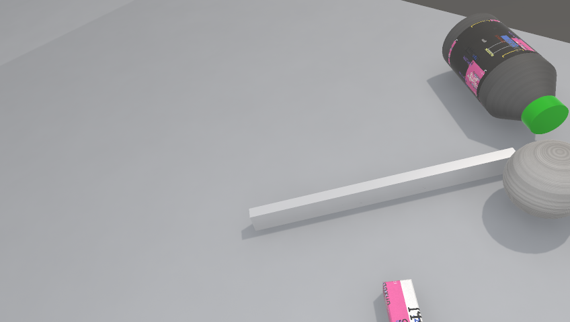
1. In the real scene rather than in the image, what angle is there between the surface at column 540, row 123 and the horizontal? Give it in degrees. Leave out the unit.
90
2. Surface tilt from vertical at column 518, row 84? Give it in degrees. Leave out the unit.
44
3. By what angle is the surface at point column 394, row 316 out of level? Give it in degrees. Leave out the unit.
2
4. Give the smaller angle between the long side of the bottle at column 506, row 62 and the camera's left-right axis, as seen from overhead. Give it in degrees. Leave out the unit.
82
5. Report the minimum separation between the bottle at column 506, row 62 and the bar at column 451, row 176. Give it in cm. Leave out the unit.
2.2
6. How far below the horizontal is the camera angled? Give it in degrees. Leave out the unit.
45
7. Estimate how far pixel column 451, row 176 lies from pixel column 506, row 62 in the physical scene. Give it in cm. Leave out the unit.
11.1
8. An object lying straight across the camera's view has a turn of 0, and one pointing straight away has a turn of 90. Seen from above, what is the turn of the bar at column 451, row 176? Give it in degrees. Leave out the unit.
8
